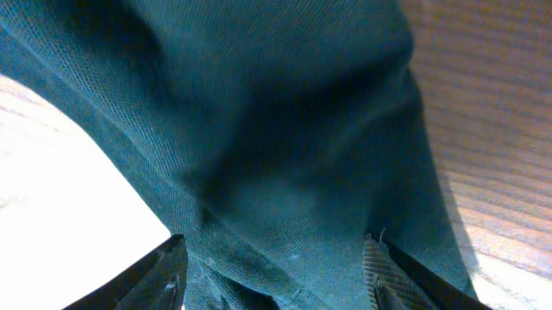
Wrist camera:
Q1. Say the depth of the surface at (211,255).
A1. 11.3 centimetres.

Q2. Compared to the surface at (411,290), how much farther from the lens is the surface at (321,201)?
A2. 4.0 centimetres.

Q3. What's the distance to the surface at (172,214) from the camera position?
A3. 11.4 centimetres.

Q4. What's the distance from my viewpoint to the surface at (61,154)?
A4. 13.1 centimetres.

